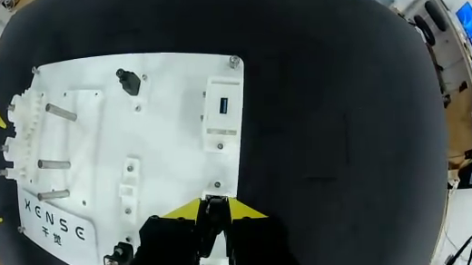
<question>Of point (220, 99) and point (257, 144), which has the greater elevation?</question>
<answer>Point (220, 99)</answer>
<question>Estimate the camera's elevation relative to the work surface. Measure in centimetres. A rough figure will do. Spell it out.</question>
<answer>Sixteen centimetres</answer>
